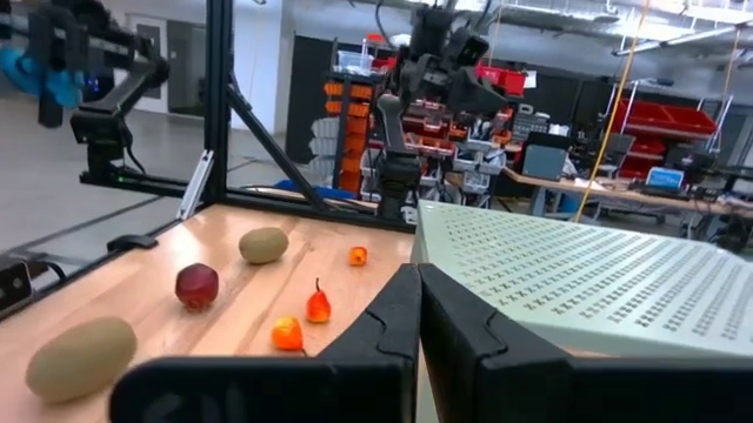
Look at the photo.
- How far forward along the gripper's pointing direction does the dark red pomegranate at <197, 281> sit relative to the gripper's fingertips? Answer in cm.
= 26.1
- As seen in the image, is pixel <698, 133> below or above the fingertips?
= above
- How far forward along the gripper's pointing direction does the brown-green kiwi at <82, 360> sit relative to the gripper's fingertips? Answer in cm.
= 12.8
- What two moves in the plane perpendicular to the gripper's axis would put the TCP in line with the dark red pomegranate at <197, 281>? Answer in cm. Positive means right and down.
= -20.7, 15.6
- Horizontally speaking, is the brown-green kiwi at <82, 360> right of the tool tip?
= no
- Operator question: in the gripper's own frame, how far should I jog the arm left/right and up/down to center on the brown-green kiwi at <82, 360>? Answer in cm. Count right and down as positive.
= -23.1, 14.5
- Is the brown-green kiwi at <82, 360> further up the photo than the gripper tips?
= no
